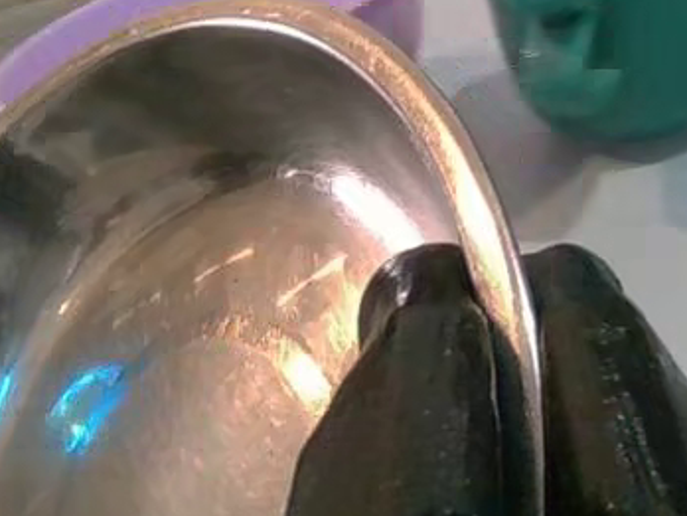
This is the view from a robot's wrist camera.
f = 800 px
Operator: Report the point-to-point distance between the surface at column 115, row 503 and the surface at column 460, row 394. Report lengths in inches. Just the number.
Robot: 4.3
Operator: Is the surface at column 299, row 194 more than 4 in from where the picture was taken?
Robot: yes
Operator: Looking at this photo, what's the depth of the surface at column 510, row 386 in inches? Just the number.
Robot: 2.8
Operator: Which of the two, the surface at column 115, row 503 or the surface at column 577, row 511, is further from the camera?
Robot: surface at column 115, row 503
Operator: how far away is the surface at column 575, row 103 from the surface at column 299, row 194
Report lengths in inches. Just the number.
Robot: 2.7
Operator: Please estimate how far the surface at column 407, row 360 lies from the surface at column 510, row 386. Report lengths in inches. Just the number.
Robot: 0.4
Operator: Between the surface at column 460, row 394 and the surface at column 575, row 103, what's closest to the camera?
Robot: surface at column 460, row 394
